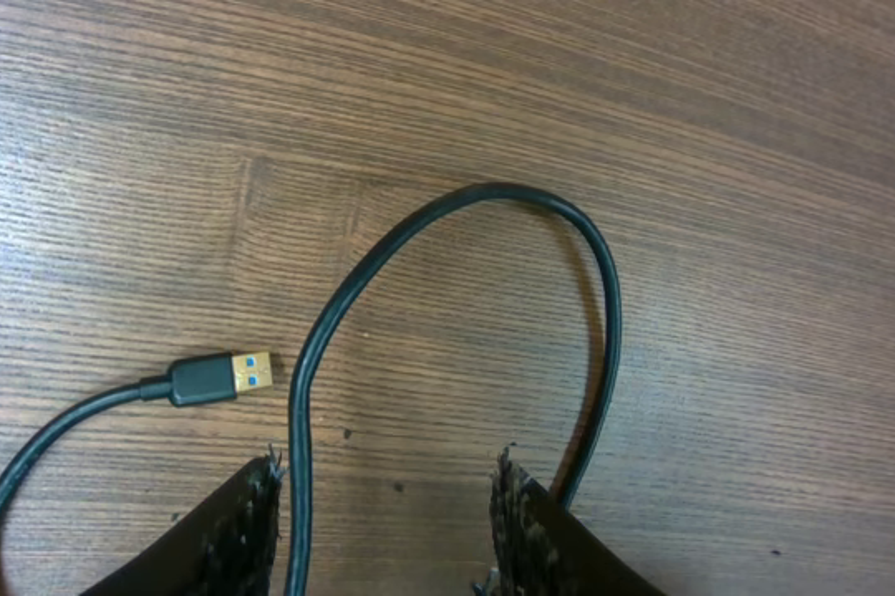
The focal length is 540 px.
From the jaws, how far left or right is the dark USB plug at pixel (224, 376)?
=> Should be 5.3 cm left.
How deep is the dark USB plug at pixel (224, 376) relative to the fingertips, in the gripper's pointing direction?
=> Still 7.2 cm.
